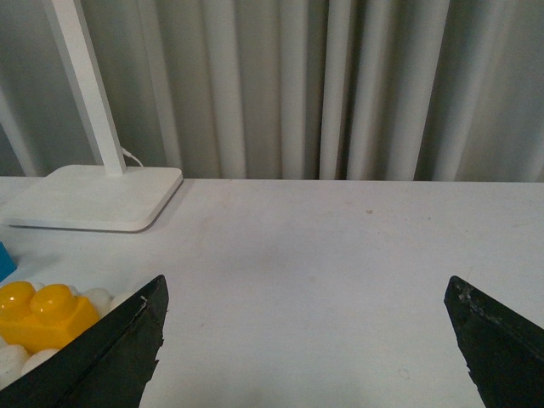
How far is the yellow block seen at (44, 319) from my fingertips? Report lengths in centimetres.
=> 21.5
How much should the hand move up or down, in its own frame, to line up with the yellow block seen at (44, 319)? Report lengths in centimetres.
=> down: 11.1
